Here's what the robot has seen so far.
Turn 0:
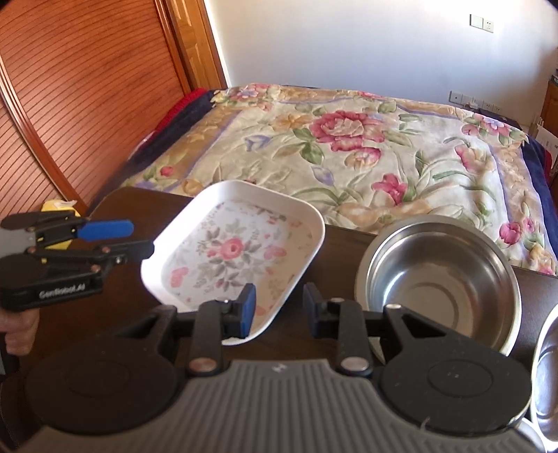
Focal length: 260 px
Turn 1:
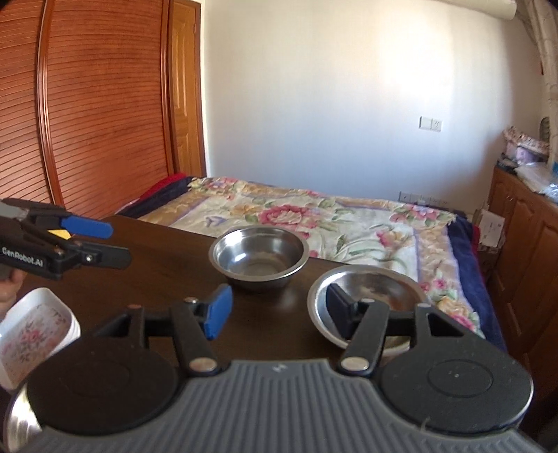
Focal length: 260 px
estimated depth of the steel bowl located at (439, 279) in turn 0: 17.7 cm
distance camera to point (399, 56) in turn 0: 124.6 cm
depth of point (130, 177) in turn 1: 105.6 cm
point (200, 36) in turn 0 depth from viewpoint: 144.7 cm
